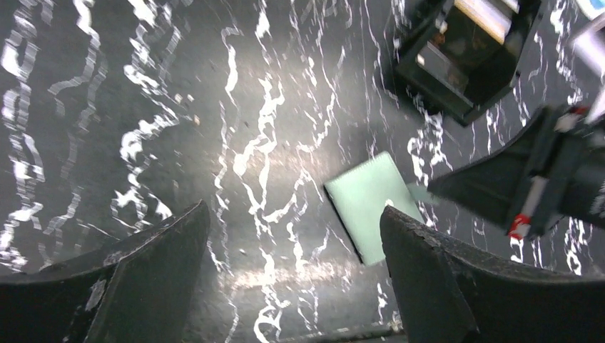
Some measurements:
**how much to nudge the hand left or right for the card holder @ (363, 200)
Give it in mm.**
right 79

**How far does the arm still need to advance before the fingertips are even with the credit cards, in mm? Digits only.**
312

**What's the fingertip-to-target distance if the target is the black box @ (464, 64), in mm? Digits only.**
384

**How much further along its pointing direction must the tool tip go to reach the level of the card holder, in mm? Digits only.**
124

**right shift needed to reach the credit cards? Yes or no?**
Yes.

